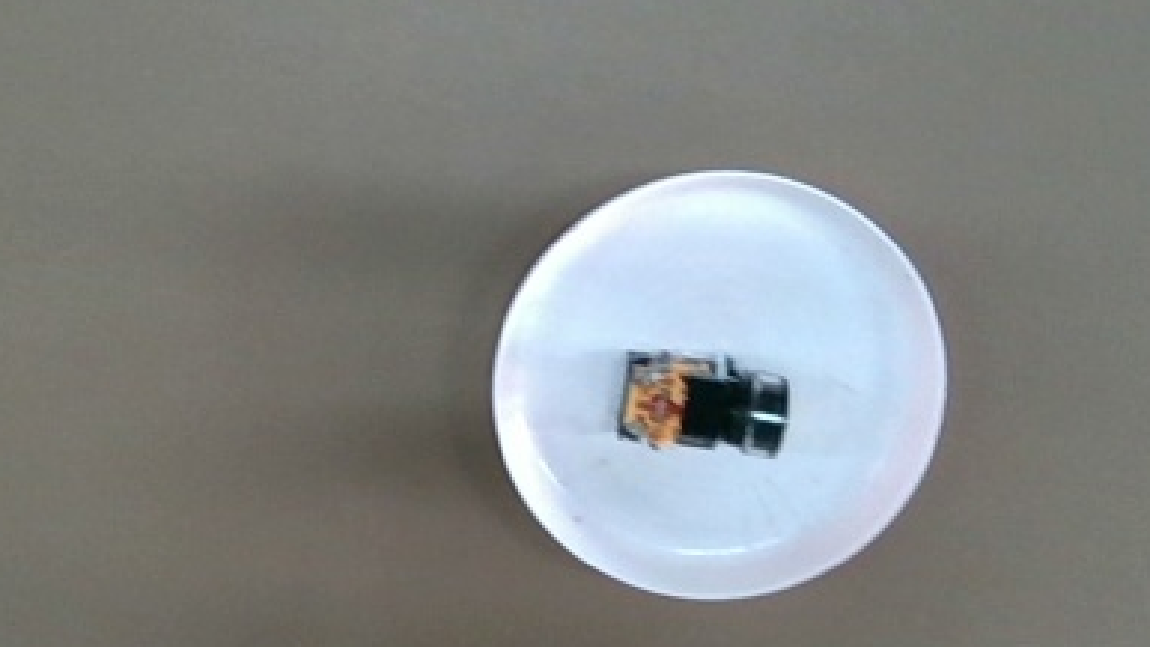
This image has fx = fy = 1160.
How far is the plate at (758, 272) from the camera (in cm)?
47.7
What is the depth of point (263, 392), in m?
0.507
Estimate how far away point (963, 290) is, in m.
0.476
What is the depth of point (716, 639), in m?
0.523
